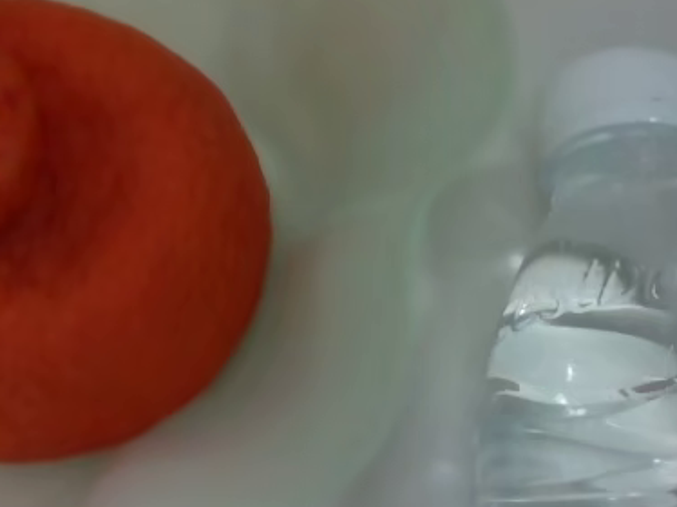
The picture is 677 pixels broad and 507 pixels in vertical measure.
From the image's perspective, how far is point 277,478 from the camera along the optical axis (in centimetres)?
22.3

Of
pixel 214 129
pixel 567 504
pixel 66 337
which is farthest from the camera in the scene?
pixel 214 129

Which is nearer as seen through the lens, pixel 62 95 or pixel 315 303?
pixel 62 95

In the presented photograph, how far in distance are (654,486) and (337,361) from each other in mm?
83

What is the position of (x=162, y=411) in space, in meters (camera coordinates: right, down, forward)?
(-0.033, 0.030, 0.208)

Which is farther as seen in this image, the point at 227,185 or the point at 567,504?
the point at 227,185

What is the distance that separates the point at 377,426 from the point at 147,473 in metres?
0.047

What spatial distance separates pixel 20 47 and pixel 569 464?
4.80 inches

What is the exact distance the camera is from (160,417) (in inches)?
8.27

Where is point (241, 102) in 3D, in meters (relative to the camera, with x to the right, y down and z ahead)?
(-0.021, -0.034, 0.248)

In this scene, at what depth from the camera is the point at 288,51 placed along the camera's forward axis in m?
0.241

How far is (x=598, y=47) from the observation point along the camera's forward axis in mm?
247

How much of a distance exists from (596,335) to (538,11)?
0.101m

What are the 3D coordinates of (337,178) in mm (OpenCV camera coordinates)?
(0, -16, 233)

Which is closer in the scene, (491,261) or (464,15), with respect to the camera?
(464,15)

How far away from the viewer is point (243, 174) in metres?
0.213

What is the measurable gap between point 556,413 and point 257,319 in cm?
7.7

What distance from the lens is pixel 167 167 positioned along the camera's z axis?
0.652 feet

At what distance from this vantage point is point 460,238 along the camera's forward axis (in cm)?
23.6

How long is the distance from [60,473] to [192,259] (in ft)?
0.202

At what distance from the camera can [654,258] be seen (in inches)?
7.27

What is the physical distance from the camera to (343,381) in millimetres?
227

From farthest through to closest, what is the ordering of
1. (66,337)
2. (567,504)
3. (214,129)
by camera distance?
(214,129)
(66,337)
(567,504)
